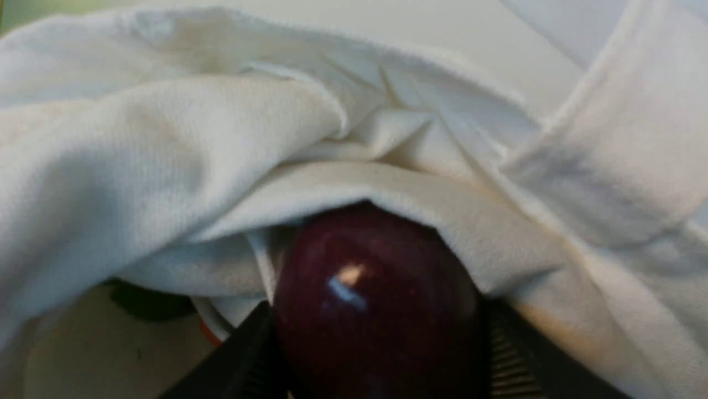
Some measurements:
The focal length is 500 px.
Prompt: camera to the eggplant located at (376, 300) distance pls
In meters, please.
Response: Roughly 0.09 m.

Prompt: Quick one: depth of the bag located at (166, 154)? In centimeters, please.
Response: The camera is 10 cm from the bag located at (166, 154).

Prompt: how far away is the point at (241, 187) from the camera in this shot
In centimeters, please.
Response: Depth: 10 cm.

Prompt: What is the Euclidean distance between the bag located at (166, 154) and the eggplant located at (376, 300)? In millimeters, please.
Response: I'd say 49 mm.

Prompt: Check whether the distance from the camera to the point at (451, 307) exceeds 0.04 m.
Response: yes

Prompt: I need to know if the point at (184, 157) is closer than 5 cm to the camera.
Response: no

